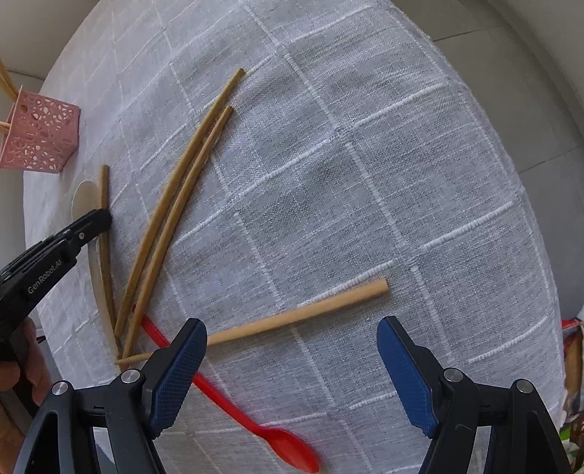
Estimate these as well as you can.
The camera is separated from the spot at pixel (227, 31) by 14.4 cm.
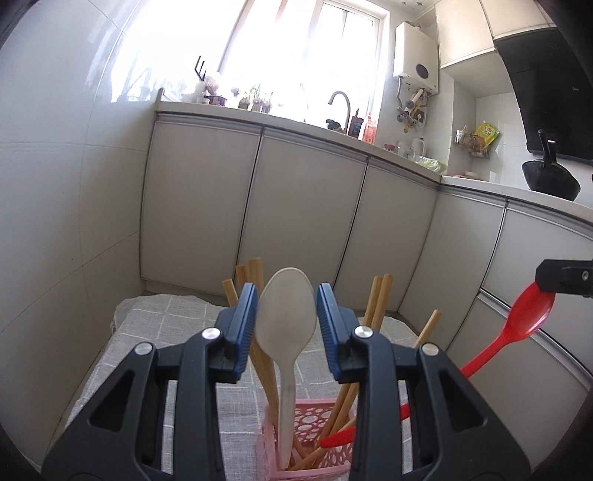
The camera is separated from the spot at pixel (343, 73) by 122.6 cm.
